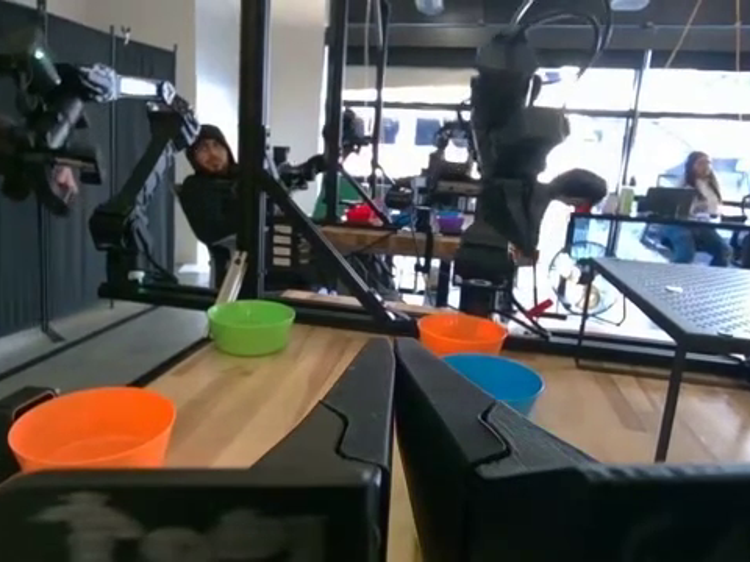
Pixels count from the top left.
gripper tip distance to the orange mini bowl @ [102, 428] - 0.417 m
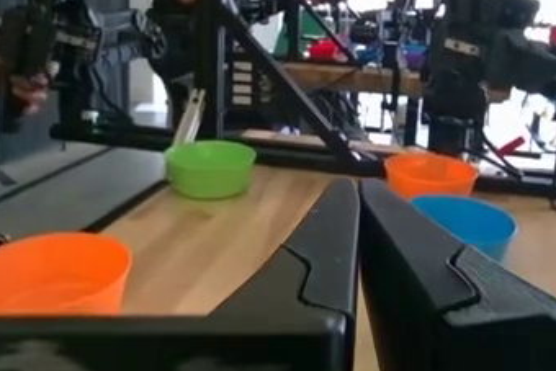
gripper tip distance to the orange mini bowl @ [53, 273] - 0.417 m
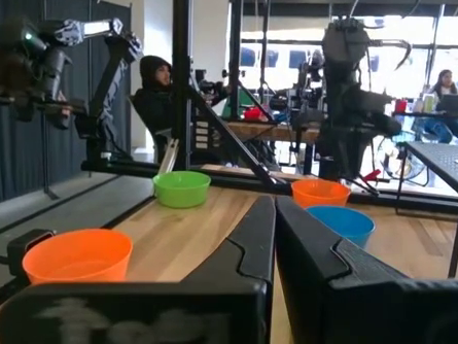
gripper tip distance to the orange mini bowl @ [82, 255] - 0.417 m
